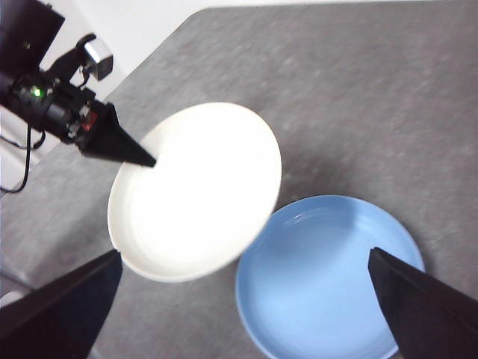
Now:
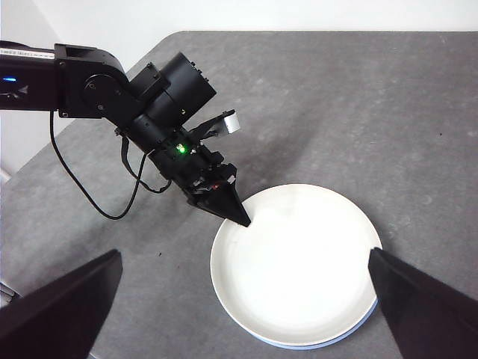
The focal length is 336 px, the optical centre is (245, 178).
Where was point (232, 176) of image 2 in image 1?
moved
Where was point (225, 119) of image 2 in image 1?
moved
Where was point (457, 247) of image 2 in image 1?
out of view
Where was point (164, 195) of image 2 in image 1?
hidden
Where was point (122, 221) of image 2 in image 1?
hidden
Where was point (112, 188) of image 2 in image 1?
hidden
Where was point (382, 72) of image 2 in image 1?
[430, 49]
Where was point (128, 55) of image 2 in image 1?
[154, 36]
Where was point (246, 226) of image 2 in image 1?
moved
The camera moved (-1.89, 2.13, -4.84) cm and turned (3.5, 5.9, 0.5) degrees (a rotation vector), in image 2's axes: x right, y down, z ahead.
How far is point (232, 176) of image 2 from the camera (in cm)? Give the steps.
In image 1: it moved, so can't triangulate
Depth by eye ≈ 42.1 cm
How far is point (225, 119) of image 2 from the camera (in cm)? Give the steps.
In image 1: it moved, so can't triangulate
Depth by eye ≈ 39.5 cm
